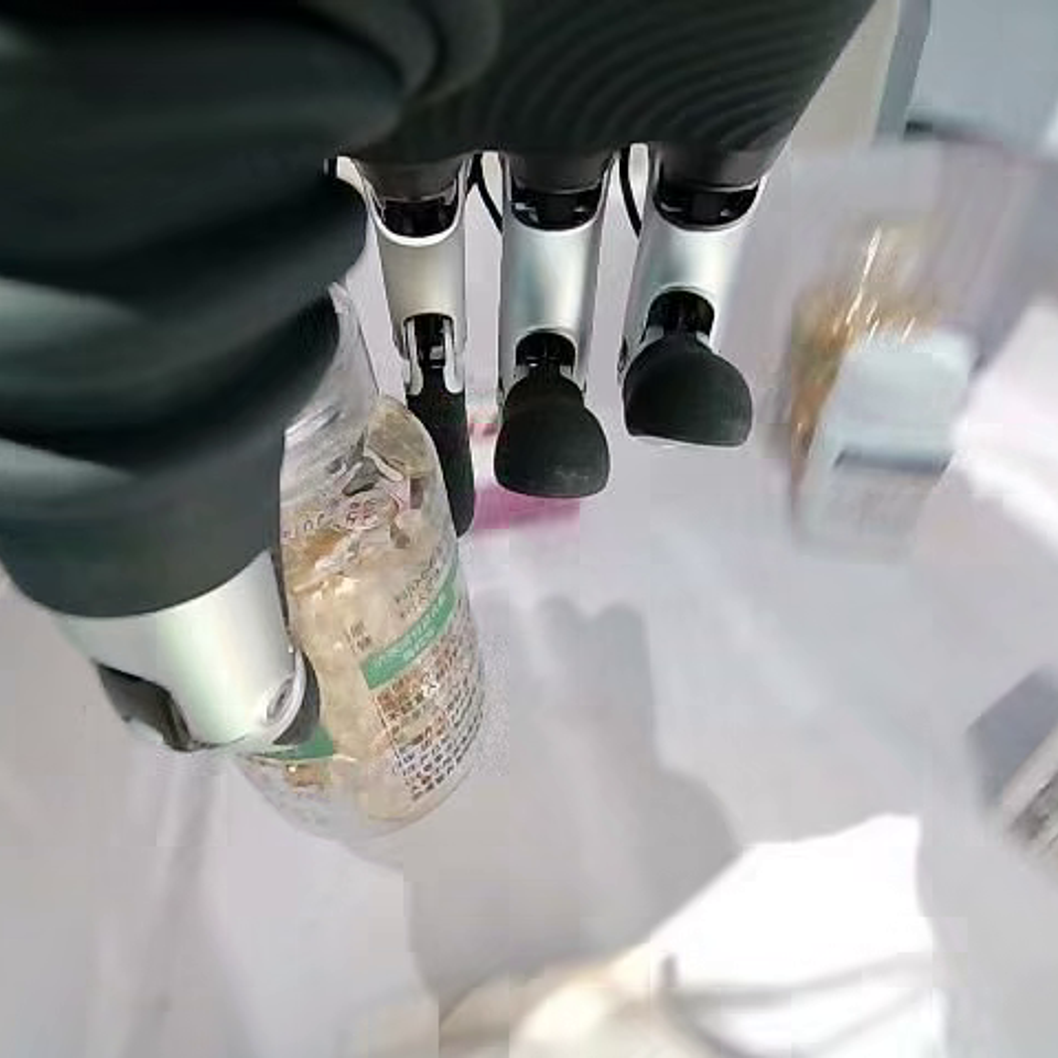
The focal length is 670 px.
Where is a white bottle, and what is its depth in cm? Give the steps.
Pixel: (878, 452)
Endpoints: (845, 550), (921, 332)
Span in the image = sqrt((921 - 845)**2 + (550 - 332)**2) = 231 px
True span ~ 8.1 cm
Distance from the camera = focal length * true span / span in the image = 670 * 8.1 / 231 = 23.5 cm
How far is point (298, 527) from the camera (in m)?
0.095
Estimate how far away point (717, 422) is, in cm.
10.7
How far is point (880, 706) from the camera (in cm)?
20.4
